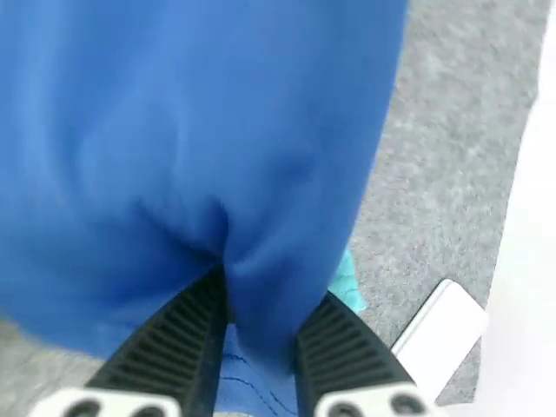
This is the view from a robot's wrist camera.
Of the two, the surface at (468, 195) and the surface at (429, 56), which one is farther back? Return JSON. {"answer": "surface at (468, 195)"}
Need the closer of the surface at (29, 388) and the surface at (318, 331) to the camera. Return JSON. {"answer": "surface at (318, 331)"}
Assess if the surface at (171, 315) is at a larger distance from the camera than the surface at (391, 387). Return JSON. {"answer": true}
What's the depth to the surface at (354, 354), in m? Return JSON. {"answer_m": 0.090}
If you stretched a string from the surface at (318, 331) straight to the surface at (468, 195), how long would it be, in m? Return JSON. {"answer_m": 0.279}
